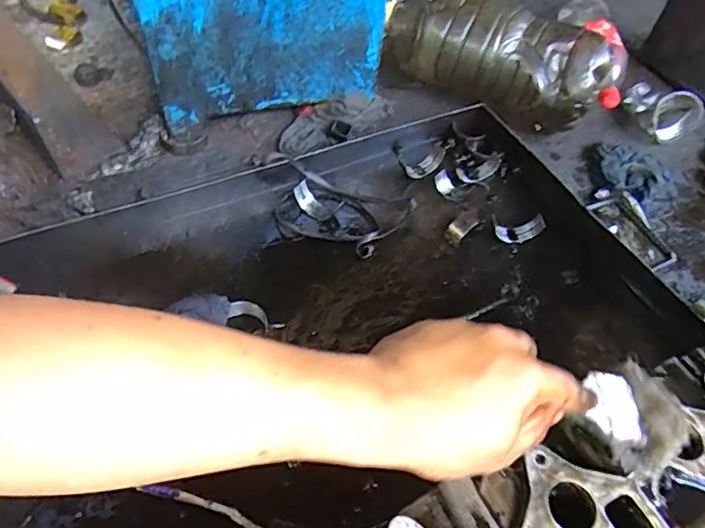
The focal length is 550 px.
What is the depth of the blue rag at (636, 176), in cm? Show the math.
Edges: (598, 147), (670, 207)
Real span ≈ 15.1 cm
Apparent span = sqrt((670 - 598)^2 + (207 - 147)^2) = 94 px
Distance from the camera = focal length * real span / apparent span = 550 * 15.1 / 94 = 88.4 cm
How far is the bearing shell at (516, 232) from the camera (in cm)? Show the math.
Edges: (493, 230), (545, 227)
Real span ≈ 7.5 cm
Apparent span = sqrt((545 - 493)^2 + (230 - 227)^2) = 52 px
Distance from the camera = focal length * real span / apparent span = 550 * 7.5 / 52 = 79.3 cm
